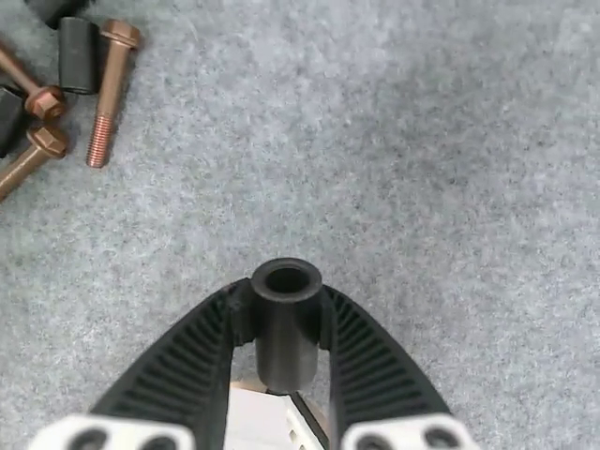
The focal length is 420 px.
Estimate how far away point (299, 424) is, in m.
0.251
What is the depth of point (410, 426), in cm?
7.5
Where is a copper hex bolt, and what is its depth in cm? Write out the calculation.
Location: (126, 37)
Endpoints: (87, 153), (124, 22)
Apparent span = sqrt((124 - 87)^2 + (153 - 22)^2) = 136 px
Actual span: about 6.9 cm
Distance = focal length * actual span / apparent span = 420 * 6.9 / 136 = 21.3 cm
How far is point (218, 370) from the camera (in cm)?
9.4
